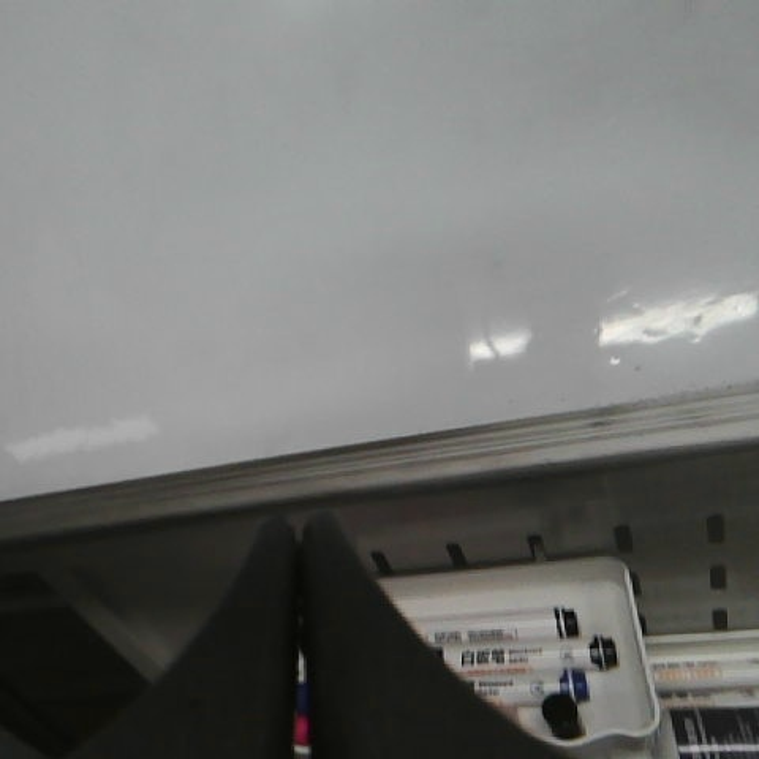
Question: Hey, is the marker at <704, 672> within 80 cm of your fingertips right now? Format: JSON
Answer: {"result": true}

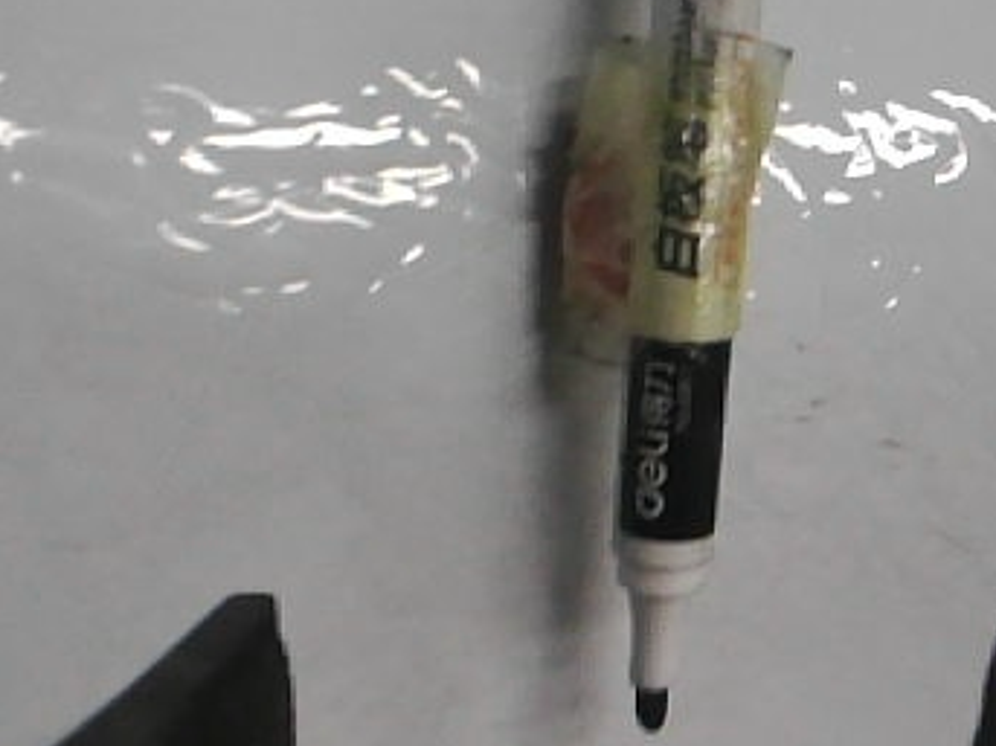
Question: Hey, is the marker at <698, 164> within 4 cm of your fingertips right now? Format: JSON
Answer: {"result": false}

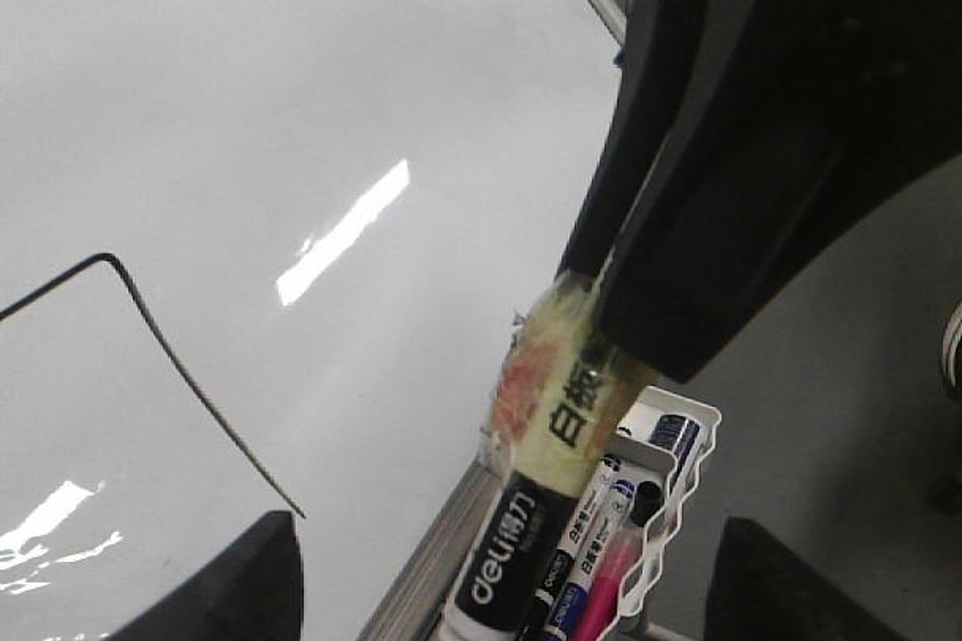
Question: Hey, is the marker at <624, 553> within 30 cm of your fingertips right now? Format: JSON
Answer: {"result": false}

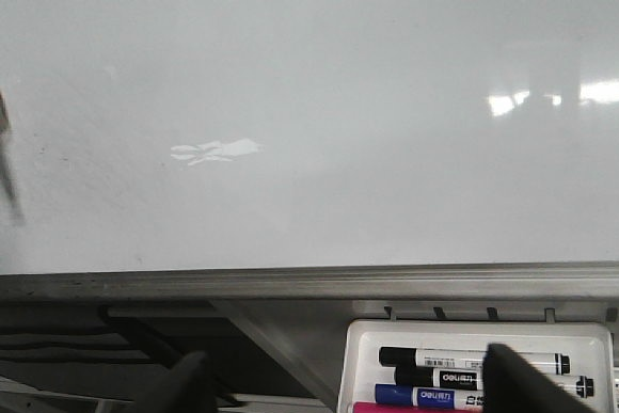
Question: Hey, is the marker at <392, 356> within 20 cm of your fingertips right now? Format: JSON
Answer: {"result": false}

